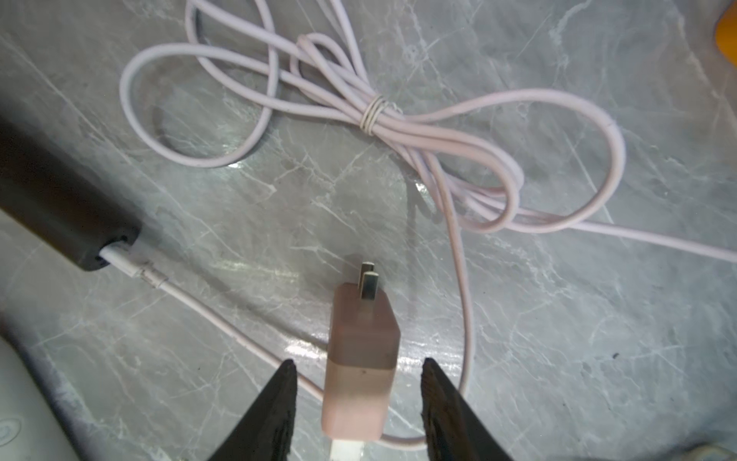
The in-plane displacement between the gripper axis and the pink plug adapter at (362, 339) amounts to 0.001 metres to the right and 0.008 metres up.
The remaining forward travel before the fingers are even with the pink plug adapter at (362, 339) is 0.007 metres.
